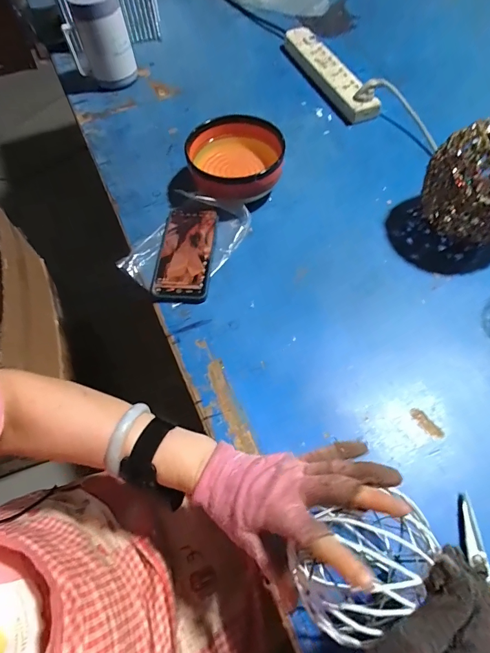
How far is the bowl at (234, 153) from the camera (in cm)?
58.8
